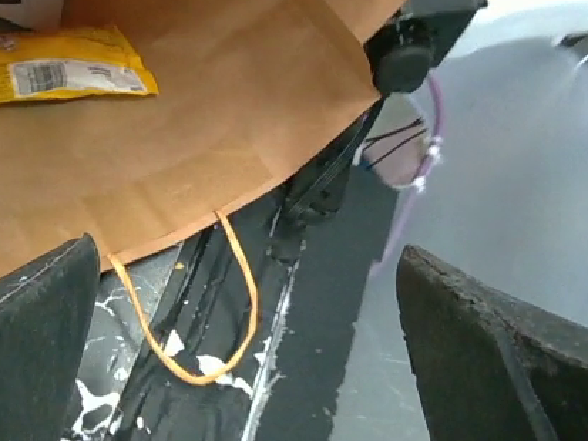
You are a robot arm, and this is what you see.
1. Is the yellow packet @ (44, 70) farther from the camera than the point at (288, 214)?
nope
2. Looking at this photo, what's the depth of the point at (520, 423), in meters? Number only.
0.086
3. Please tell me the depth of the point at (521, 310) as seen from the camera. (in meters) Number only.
0.101
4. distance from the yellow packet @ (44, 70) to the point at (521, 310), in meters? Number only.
0.304
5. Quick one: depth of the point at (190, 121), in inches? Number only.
14.0
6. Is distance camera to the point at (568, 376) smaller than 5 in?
yep
